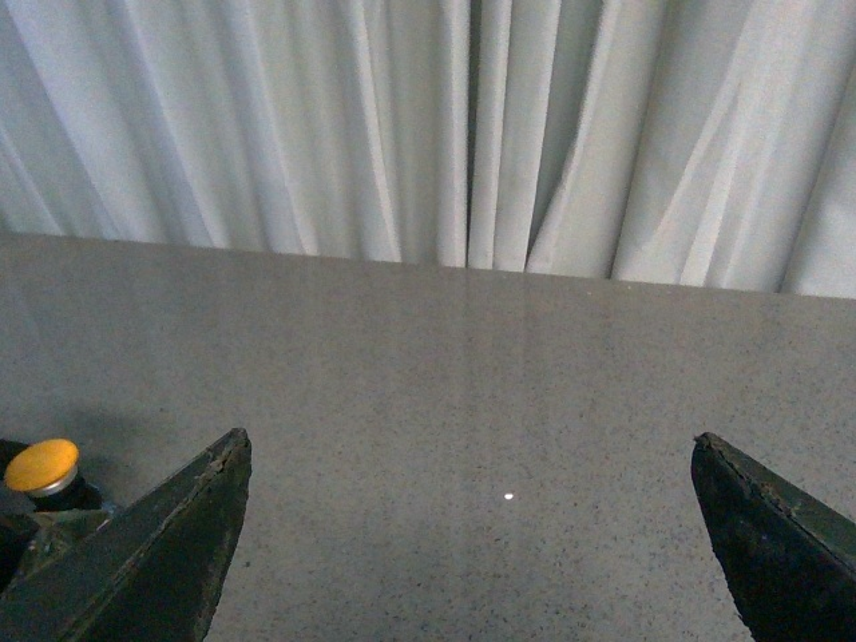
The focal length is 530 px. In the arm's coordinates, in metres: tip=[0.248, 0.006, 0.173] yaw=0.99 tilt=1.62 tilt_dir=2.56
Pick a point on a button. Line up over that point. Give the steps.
Button: at (39, 466)
Spot straight below the gripper: below the image
Offset right in the image ≈ -0.245 m
Offset up in the image ≈ 0.163 m
Image right, in the arm's axes = (cos(yaw), sin(yaw)) = (cos(0.99), sin(0.99)) = (0.549, 0.836)
Image up, in the arm's axes = (-sin(yaw), cos(yaw)) = (-0.836, 0.549)
Move = offset right * image right + offset up * image up = -0.245 * (0.549, 0.836) + 0.163 * (-0.836, 0.549) = (-0.271, -0.115) m
Goal = tip + move = (0.248, 0.006) + (-0.271, -0.115) = (-0.023, -0.109) m
Distance to move = sqrt((-0.271)^2 + (-0.115)^2) = 0.294 m
Lined up before moving (within 0.02 m)? 0.294 >= 0.02, so no
